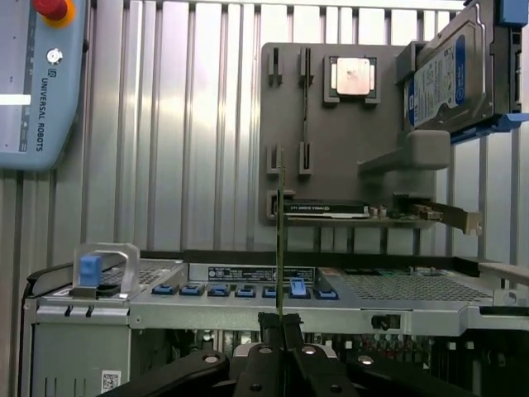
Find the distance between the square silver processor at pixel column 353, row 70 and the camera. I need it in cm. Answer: Roughly 37.1 centimeters.
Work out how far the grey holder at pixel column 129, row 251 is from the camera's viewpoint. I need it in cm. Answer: About 25.2 centimeters from the camera.
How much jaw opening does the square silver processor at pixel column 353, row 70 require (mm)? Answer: About 40 millimeters, judging by the image.
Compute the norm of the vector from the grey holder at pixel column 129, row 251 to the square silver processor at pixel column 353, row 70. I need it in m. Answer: Somewhere around 0.305 meters.
